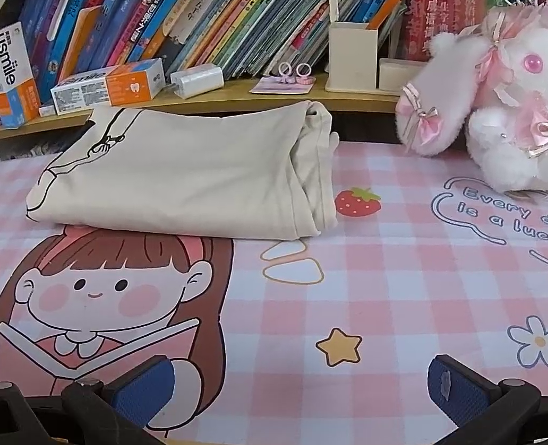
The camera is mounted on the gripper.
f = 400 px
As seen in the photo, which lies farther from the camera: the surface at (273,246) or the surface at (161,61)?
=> surface at (161,61)
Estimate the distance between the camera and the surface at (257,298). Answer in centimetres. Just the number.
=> 24.6
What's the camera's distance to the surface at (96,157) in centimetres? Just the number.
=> 33.2
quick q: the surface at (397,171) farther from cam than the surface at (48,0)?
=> no
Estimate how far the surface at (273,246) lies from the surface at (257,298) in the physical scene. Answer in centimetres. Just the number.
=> 5.0
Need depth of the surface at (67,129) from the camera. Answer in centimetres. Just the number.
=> 50.7
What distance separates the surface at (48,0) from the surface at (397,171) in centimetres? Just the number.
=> 50.7
